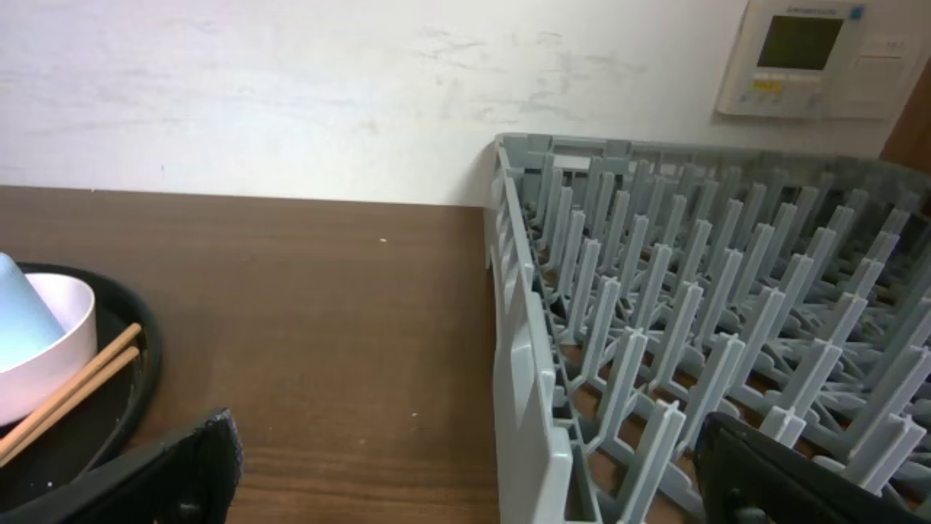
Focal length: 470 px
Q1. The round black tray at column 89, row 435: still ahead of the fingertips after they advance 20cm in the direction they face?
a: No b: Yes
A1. a

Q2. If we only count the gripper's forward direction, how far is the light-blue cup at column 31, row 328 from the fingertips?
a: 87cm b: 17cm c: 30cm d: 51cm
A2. b

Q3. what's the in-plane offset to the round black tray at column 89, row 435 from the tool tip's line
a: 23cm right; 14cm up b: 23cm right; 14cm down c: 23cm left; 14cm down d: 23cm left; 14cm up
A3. c

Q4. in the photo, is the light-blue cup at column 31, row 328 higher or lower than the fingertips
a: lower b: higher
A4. b

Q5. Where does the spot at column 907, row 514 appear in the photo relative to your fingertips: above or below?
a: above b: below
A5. b

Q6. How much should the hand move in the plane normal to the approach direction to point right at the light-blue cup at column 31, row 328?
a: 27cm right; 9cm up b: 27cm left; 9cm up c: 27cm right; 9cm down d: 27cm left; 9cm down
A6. d

